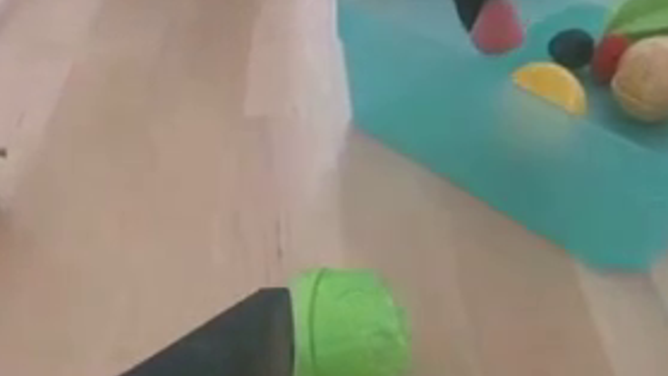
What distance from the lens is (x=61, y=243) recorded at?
1.076ft

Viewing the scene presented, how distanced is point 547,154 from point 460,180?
0.056 metres

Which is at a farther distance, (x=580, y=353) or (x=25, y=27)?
(x=25, y=27)

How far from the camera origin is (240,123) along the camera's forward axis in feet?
1.322

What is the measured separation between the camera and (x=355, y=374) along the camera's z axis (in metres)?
0.247

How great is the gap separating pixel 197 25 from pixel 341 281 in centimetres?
27.3

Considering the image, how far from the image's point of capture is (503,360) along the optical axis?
28.4 centimetres

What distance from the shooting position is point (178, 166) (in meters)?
0.372

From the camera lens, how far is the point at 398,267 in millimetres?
322

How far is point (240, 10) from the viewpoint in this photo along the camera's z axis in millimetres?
505

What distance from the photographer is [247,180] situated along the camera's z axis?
1.197 ft

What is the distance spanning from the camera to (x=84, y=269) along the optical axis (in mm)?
317

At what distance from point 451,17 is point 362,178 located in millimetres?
121

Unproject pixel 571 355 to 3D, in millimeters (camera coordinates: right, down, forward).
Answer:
(90, 64, 287)

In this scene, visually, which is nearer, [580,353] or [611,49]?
[580,353]

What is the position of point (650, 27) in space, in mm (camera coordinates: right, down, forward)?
(183, -93, 438)

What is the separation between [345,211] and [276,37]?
6.66 inches

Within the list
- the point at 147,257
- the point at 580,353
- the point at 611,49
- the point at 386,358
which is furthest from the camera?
the point at 611,49

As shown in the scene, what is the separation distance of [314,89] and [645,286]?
0.672 ft

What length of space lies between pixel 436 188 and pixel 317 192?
2.20 inches

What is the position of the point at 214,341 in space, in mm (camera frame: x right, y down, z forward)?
(-13, 17, 88)

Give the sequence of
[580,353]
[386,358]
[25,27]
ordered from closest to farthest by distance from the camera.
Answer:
[386,358]
[580,353]
[25,27]

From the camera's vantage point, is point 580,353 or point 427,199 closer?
point 580,353
